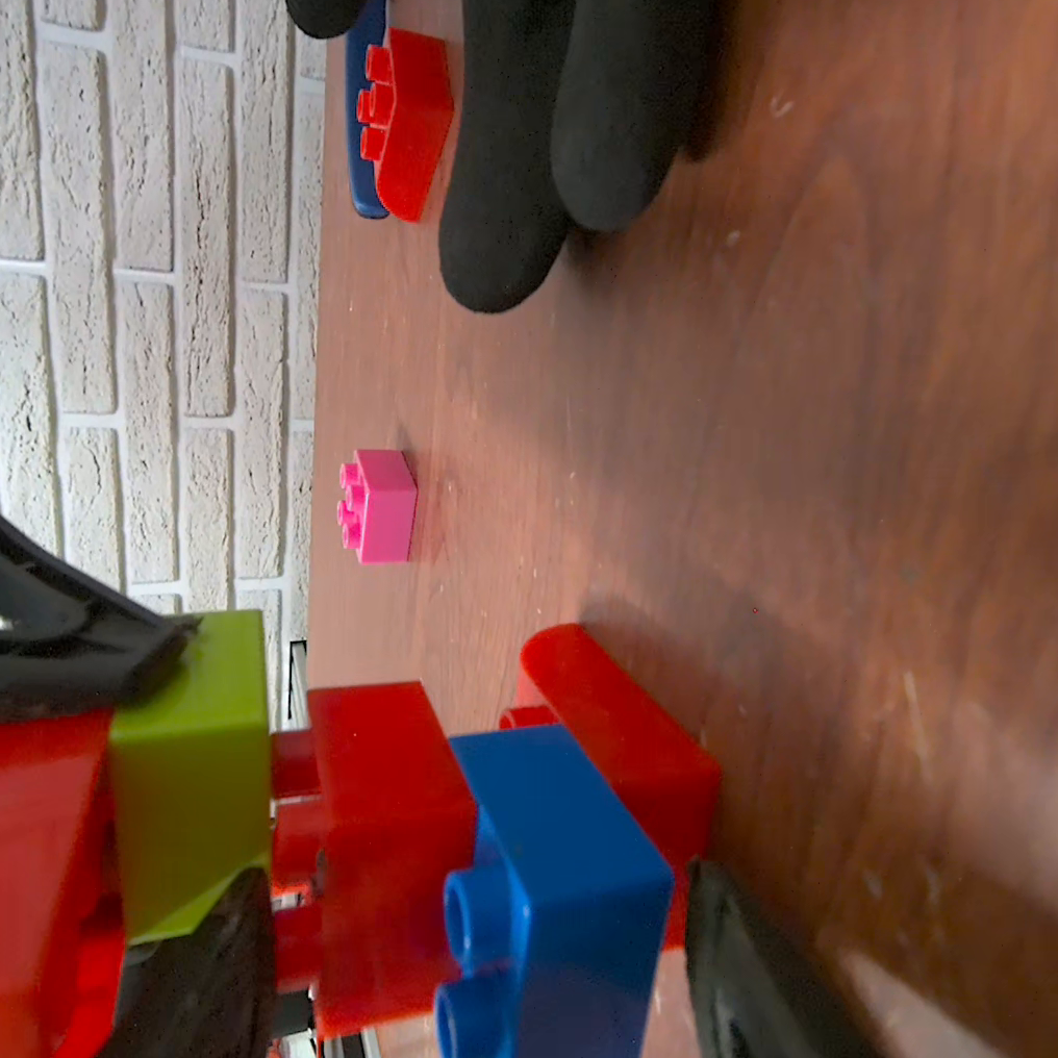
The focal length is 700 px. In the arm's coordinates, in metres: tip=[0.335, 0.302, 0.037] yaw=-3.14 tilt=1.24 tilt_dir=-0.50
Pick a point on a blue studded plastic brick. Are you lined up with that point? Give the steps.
Blue studded plastic brick: pixel (556, 912)
Going straight down, the gripper lands at: (494, 908)
Offset right in the image: about 0.018 m
Offset up in the image: about 0.009 m
Image right, in the arm's axes = (cos(yaw), sin(yaw)) = (cos(-3.14), sin(-3.14)) = (-1.000, -0.002)
Image up, in the arm's axes = (-sin(yaw), cos(yaw)) = (0.002, -1.000)
Move = offset right * image right + offset up * image up = 0.018 * (-1.000, -0.002) + 0.009 * (0.002, -1.000) = (-0.018, -0.009) m
Target = tip + move = (0.335, 0.302) + (-0.018, -0.009) = (0.317, 0.293) m
Distance to move = sqrt((-0.018)^2 + (-0.009)^2) = 0.02012 m
Lined up (within 0.02 m)? 0.02012 >= 0.02, so no
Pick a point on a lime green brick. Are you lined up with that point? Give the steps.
Lime green brick: pixel (187, 742)
Going straight down, the gripper lands at: (494, 908)
Offset right in the image: about -0.014 m
Offset up in the image: about 0.021 m
Image right, in the arm's axes = (cos(yaw), sin(yaw)) = (cos(-3.14), sin(-3.14)) = (-1.000, -0.002)
Image up, in the arm's axes = (-sin(yaw), cos(yaw)) = (0.002, -1.000)
Move = offset right * image right + offset up * image up = -0.014 * (-1.000, -0.002) + 0.021 * (0.002, -1.000) = (0.014, -0.021) m
Target = tip + move = (0.335, 0.302) + (0.014, -0.021) = (0.349, 0.281) m
Distance to move = sqrt(0.014^2 + (-0.021)^2) = 0.025 m
Lined up (within 0.02 m)? 0.025 >= 0.02, so no
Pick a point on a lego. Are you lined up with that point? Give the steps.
Lego: pixel (375, 508)
Going straight down, the gripper lands at: (494, 908)
Offset right in the image: about -0.162 m
Offset up in the image: about 0.052 m
Image right, in the arm's axes = (cos(yaw), sin(yaw)) = (cos(-3.14), sin(-3.14)) = (-1.000, -0.002)
Image up, in the arm's axes = (-sin(yaw), cos(yaw)) = (0.002, -1.000)
Move = offset right * image right + offset up * image up = -0.162 * (-1.000, -0.002) + 0.052 * (0.002, -1.000) = (0.162, -0.052) m
Target = tip + move = (0.335, 0.302) + (0.162, -0.052) = (0.497, 0.250) m
Distance to move = sqrt(0.162^2 + (-0.052)^2) = 0.170 m
Lined up (within 0.02 m)? 0.170 >= 0.02, so no
